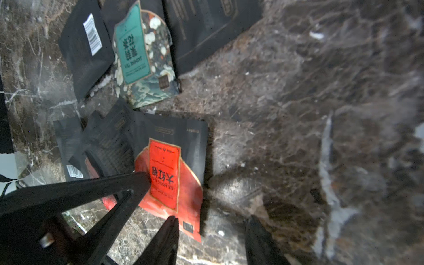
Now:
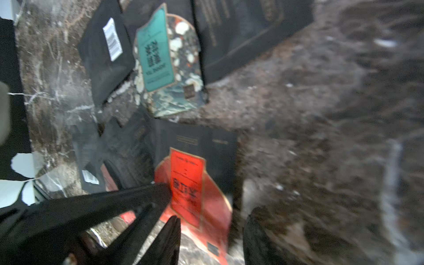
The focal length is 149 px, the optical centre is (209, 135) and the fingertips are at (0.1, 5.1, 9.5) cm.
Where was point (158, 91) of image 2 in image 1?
[136, 83]
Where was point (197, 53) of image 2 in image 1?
[168, 47]
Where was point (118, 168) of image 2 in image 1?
[100, 158]
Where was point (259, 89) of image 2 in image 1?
[223, 78]
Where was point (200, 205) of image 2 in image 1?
[176, 189]
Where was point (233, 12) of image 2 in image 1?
[198, 9]
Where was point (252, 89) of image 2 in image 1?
[218, 78]
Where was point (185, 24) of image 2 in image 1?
[157, 19]
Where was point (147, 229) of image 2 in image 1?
[126, 214]
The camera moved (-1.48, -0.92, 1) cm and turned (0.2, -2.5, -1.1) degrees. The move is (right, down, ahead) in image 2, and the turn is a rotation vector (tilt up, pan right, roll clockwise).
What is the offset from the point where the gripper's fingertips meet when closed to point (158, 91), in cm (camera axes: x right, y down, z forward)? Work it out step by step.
In image 1: (136, 83)
Lens distortion: small
With the camera's turn undone = (136, 83) rotated by (-0.2, 2.5, 1.1) degrees = (145, 83)
Shift in x = 145 − 158 = -13 px
Pixels from centre = 145 − 209 = -64 px
Depth = (focal length × move right − pixels from centre × move ahead) / shift = (149 × (-1.48) − (-64) × 1) / (-13) = (-220.52 − (-64)) / (-13) = -156.52 / (-13) = 12.0 cm
Right of the camera ≈ -4.2 cm
Down from the camera ≈ -3.3 cm
Offset = (right, down, depth) − fingertips = (-4.2, -3.3, 12.0) − (0.1, 5.1, 9.5) = (-4.3, -8.4, 2.5) cm
Between the fingers? no
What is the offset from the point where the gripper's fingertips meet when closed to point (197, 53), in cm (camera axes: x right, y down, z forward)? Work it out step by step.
In image 1: (168, 47)
Lens distortion: small
With the camera's turn undone = (168, 47) rotated by (-0.2, 2.5, 1.1) degrees = (177, 48)
Shift in x = 177 − 197 = -20 px
Pixels from centre = 177 − 209 = -32 px
Depth = (focal length × move right − pixels from centre × move ahead) / shift = (149 × (-1.48) − (-32) × 1) / (-20) = (-220.52 − (-32)) / (-20) = -188.52 / (-20) = 9.4 cm
Right of the camera ≈ -0.8 cm
Down from the camera ≈ -4.8 cm
Offset = (right, down, depth) − fingertips = (-0.8, -4.8, 9.4) − (0.1, 5.1, 9.5) = (-0.9, -9.9, -0.1) cm
Between the fingers? no
